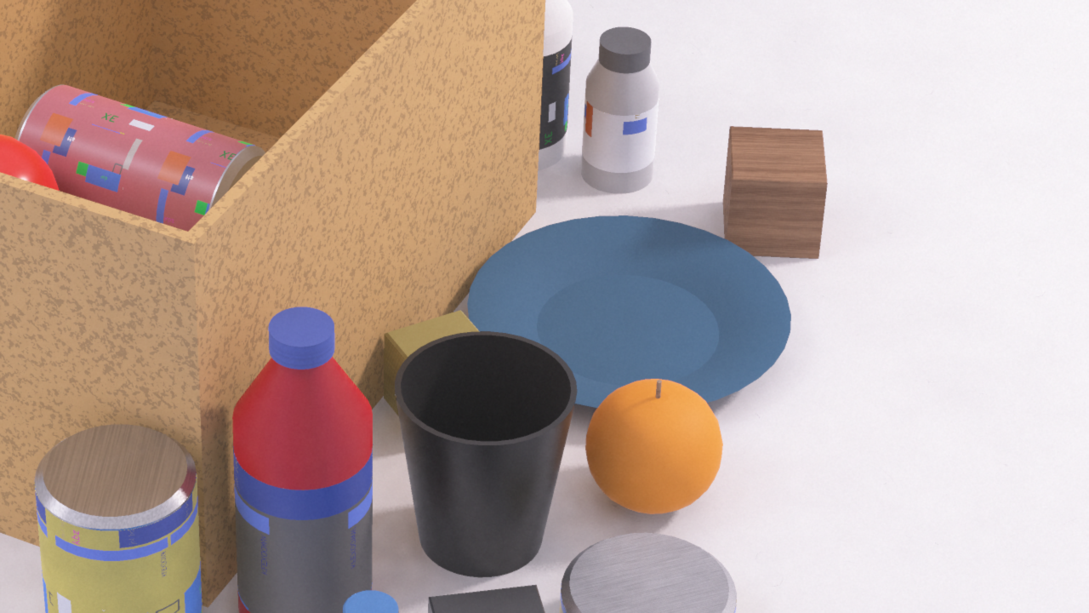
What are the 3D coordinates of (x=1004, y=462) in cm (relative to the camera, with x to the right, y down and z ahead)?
(24.3, 8.2, 156.9)

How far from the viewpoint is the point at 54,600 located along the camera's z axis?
1385 mm

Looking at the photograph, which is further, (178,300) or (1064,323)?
(1064,323)

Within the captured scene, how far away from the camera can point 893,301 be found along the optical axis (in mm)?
1679

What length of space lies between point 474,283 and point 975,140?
0.36 m

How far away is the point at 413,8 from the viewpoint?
4.893ft

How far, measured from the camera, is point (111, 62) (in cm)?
174.4

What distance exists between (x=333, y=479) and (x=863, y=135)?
560 millimetres

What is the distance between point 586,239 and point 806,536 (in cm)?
25.9

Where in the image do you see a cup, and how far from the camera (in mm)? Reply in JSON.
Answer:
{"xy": [484, 482], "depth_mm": 1432}

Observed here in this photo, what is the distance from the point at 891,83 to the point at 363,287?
0.48m

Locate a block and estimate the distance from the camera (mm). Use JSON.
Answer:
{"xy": [775, 191], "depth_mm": 1680}

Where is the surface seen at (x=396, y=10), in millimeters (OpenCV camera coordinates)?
(-84, -168, 1690)

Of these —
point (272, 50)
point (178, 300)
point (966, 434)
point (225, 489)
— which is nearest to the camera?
point (178, 300)

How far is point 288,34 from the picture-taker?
173.4 cm

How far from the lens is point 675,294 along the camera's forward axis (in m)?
1.67

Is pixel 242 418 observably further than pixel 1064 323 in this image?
No

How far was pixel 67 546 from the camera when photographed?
4.441ft

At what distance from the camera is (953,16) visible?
192.9 cm
